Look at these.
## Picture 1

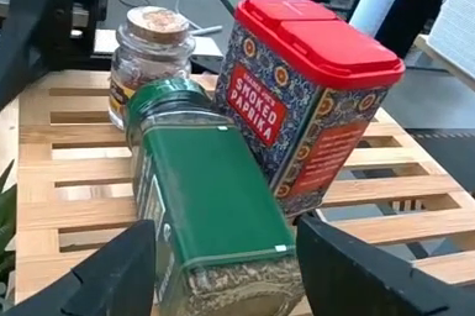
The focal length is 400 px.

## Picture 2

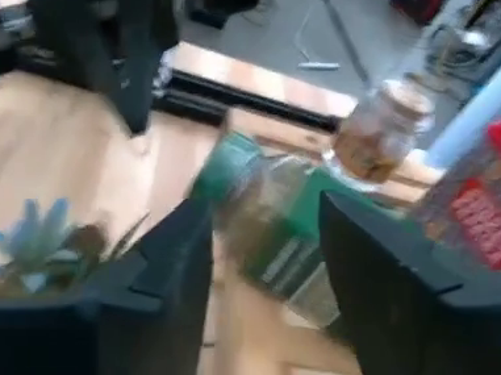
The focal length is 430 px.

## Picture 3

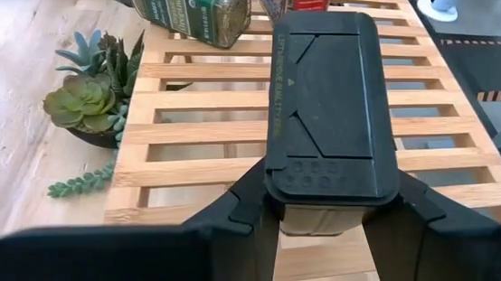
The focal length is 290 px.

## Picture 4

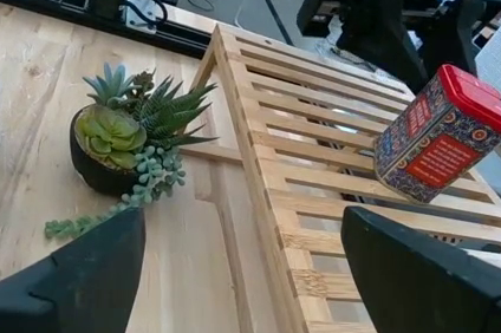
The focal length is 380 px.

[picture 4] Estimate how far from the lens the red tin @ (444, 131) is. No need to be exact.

9 in.

